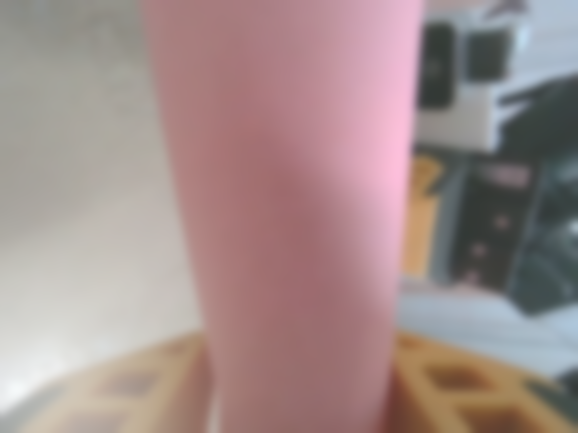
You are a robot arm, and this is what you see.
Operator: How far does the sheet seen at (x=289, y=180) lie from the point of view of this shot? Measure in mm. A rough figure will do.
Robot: Looks like 50 millimeters.
